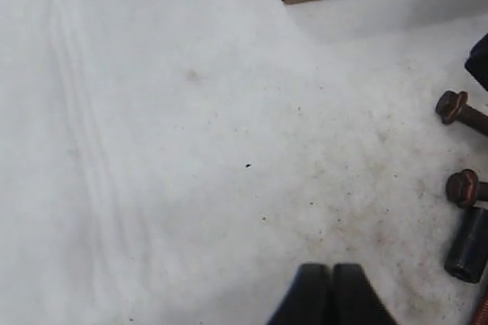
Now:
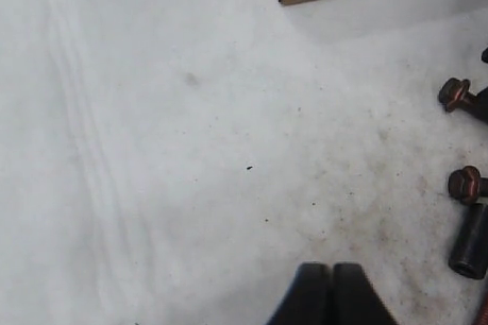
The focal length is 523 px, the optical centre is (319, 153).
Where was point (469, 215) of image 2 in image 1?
[466, 218]
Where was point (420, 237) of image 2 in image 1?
[417, 239]
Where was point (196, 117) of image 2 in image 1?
[196, 114]
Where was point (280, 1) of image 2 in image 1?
[283, 0]
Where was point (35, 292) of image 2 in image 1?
[30, 285]
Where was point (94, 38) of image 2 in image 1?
[95, 32]
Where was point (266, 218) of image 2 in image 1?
[263, 216]
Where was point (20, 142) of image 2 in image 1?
[19, 134]
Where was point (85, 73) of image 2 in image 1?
[86, 67]
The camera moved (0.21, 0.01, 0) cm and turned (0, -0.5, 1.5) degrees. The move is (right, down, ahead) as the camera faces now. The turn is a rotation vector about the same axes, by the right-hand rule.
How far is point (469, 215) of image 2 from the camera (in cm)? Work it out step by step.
In image 1: (466, 218)
Lens distortion: small
With the camera's turn undone = (466, 218) rotated by (0, 0.5, -1.5) degrees = (473, 214)
Disparity in x = 473 - 469 = 4 px, too small to triangulate
Estimated depth ~ 26.3 cm
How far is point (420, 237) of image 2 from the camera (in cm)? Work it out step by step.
In image 1: (417, 239)
Lens distortion: small
With the camera's turn undone = (417, 239) rotated by (0, 0.5, -1.5) degrees = (424, 236)
Disparity in x = 424 - 420 = 4 px, too small to triangulate
Estimated depth ~ 26.3 cm
